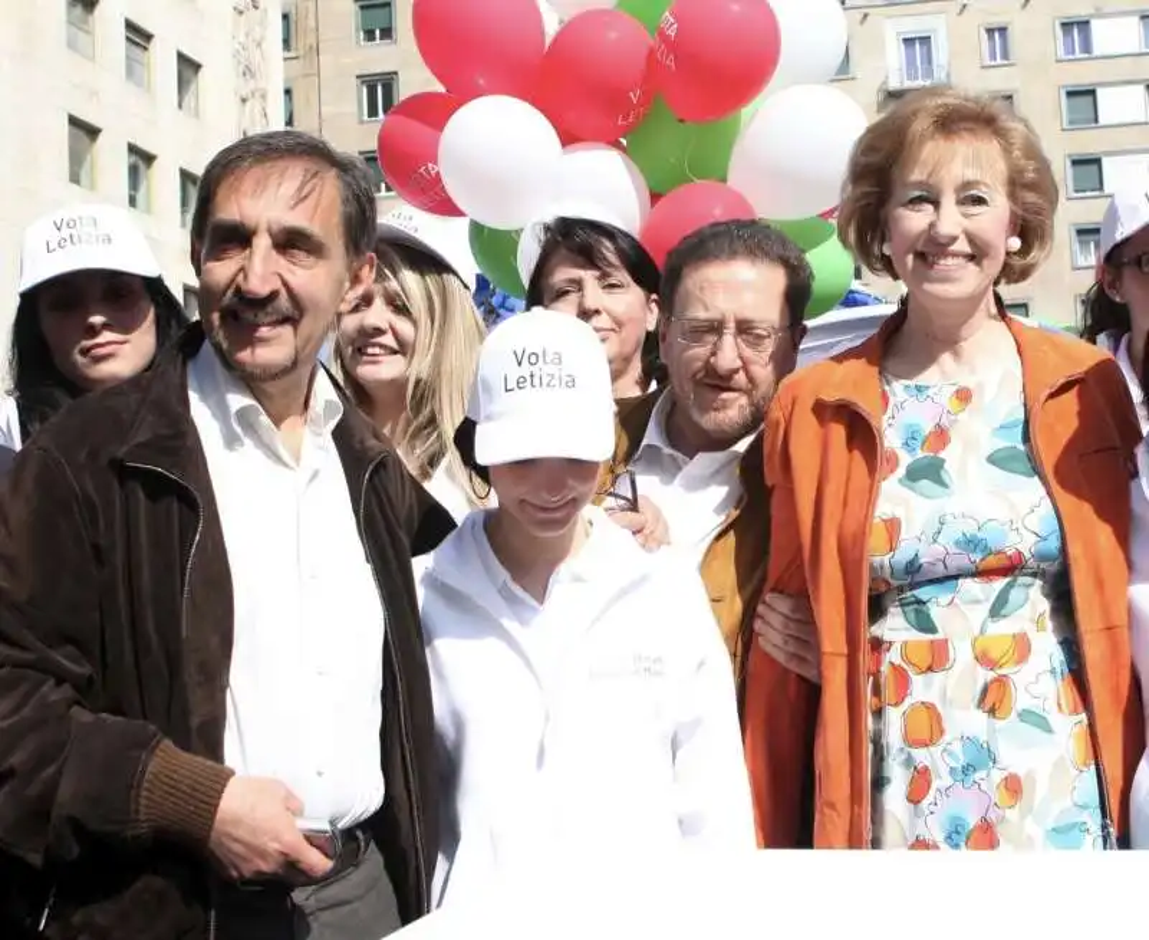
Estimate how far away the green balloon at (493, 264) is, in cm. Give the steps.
Edges: (470, 221), (523, 299)
True size ~ 32.5 cm
Size in the image = sqrt((523 - 470)**2 + (299 - 221)**2) = 94 px
Focal length ~ 1370 px
Distance = focal length * true size / size in the image = 1370 * 32.5 / 94 = 473.7 cm
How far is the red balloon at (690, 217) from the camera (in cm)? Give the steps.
Edges: (643, 244), (740, 193)
True size ~ 32.6 cm
Size in the image = sqrt((740 - 643)**2 + (244 - 193)**2) = 110 px
Distance = focal length * true size / size in the image = 1370 * 32.6 / 110 = 406.0 cm
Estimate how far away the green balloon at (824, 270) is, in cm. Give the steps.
Edges: (782, 220), (819, 315)
True size ~ 34.5 cm
Size in the image = sqrt((819 - 782)**2 + (315 - 220)**2) = 102 px
Distance = focal length * true size / size in the image = 1370 * 34.5 / 102 = 463.4 cm
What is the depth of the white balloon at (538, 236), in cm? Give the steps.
Edges: (518, 273), (621, 218)
True size ~ 31.8 cm
Size in the image = sqrt((621 - 518)**2 + (273 - 218)**2) = 117 px
Distance = focal length * true size / size in the image = 1370 * 31.8 / 117 = 372.4 cm
